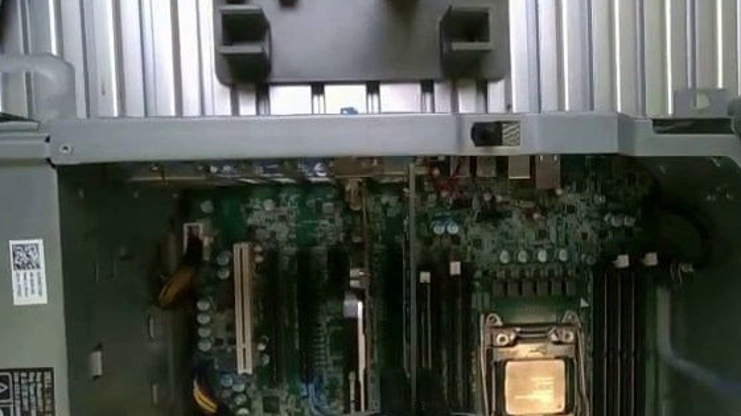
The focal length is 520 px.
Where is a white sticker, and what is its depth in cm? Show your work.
Location: (25, 252)
Opposite edges: (25, 241), (31, 304)
Size in pixels = √((31 − 25)² + (304 − 241)²) = 63 px
Actual size ≈ 2.5 cm
Distance = focal length × actual size ÷ size in pixels = 520 × 2.5 ÷ 63 = 20.6 cm
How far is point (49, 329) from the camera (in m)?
0.205
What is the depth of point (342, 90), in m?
0.372
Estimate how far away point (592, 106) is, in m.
0.382
